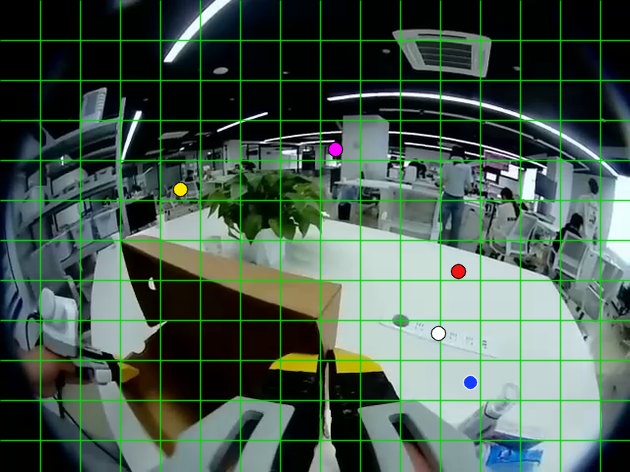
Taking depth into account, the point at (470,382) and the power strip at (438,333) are 5.5 inches apart.
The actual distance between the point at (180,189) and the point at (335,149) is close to 164.5 inches.
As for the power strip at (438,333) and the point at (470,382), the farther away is the power strip at (438,333).
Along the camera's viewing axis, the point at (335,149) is 203.6 inches out.
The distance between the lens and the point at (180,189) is 159.0 inches.
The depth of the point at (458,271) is 24.7 inches.
